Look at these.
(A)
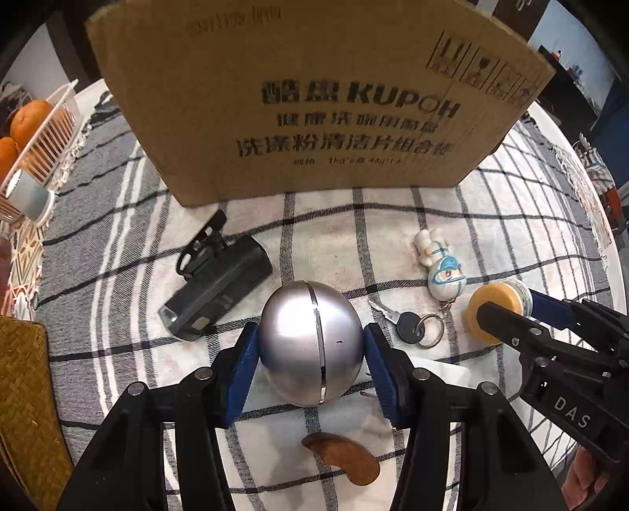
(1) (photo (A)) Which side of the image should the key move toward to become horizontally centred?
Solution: left
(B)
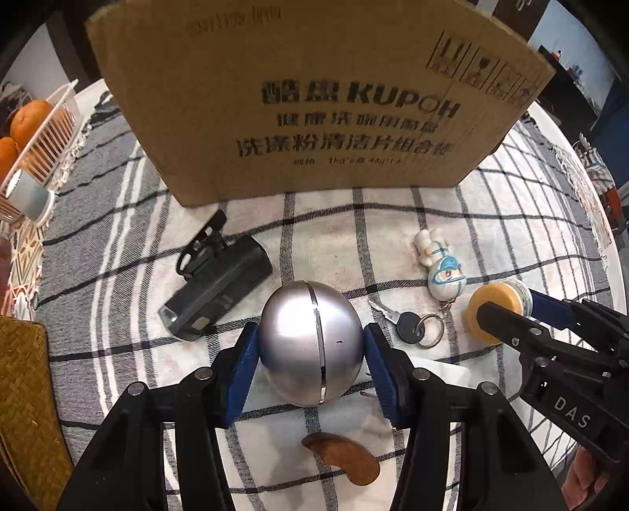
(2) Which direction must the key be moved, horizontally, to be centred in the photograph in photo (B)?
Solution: left
